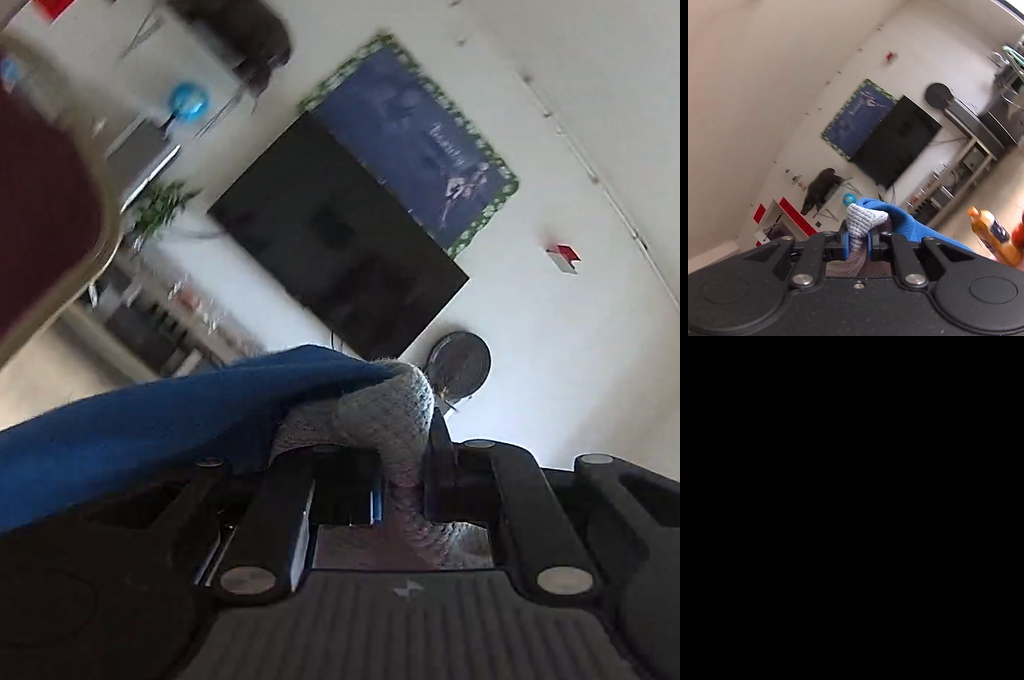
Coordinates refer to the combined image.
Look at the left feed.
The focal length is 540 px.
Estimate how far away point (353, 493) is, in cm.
9.8
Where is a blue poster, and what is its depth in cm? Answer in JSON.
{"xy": [421, 145], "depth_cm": 270.0}
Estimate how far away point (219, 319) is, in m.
2.407
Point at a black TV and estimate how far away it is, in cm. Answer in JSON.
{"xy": [340, 247], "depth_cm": 261.0}
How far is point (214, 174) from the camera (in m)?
2.368
